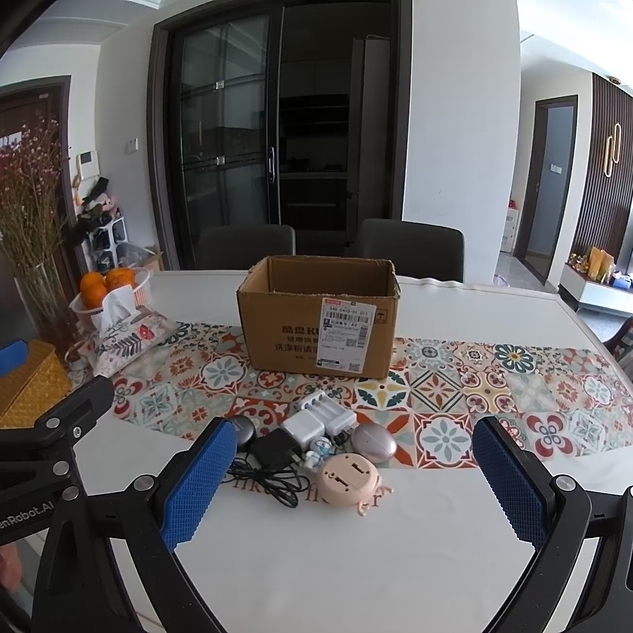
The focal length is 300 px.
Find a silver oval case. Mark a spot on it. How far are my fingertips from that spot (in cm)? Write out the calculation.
Where the fingertips would meet: pixel (356, 418), depth ≈ 12.9 cm
Silver oval case: pixel (374, 441), depth ≈ 36.1 cm
Ahead = object depth − fingertip depth = 36.1 − 12.9 = 23.2 cm
Right of the fingertips ≈ 2.5 cm
Down from the fingertips ≈ 9.7 cm
Distance = √(ahead² + right² + down²) = √(23.2² + 2.5² + 9.7²) = 25.3 cm
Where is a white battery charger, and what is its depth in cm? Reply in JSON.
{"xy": [328, 407], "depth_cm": 43.1}
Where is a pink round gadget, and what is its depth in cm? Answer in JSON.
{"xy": [350, 480], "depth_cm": 30.7}
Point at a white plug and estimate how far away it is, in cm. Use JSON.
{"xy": [304, 429], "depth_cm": 37.4}
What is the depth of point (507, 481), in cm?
8.0
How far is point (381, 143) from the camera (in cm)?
147.9
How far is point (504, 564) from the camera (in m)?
0.24
